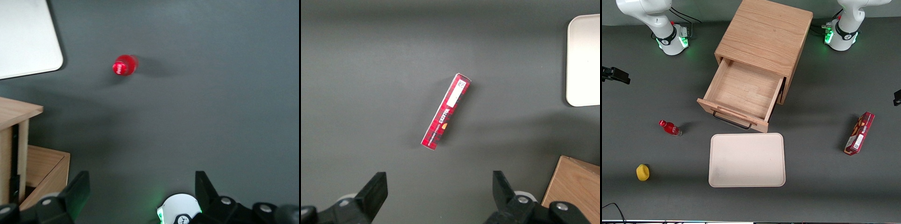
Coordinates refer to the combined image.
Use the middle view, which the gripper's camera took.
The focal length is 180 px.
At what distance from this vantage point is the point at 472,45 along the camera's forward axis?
1.730 feet

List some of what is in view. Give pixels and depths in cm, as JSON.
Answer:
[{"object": "red box", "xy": [445, 112], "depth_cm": 47.6}]

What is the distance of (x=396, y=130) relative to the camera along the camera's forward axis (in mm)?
561

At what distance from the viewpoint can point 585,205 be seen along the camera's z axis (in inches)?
18.02

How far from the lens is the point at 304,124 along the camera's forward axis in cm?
54.6

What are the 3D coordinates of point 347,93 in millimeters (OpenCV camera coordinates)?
(-316, -62, 543)

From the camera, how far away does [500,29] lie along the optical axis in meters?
0.52

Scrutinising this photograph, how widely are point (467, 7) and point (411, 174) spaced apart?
0.53 meters

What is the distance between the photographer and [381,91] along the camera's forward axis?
1.781 feet

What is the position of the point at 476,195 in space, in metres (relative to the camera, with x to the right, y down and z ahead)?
(0.082, 0.271, 0.601)

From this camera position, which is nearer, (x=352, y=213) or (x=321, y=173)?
(x=352, y=213)

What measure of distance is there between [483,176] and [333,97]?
0.53 meters

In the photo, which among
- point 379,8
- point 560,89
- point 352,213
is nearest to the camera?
point 352,213

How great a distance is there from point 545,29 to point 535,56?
8.1 centimetres

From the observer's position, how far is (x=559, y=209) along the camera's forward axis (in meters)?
0.09

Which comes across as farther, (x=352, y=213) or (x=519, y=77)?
(x=519, y=77)

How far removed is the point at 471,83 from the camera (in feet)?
1.78

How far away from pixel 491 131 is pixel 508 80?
6.46 inches
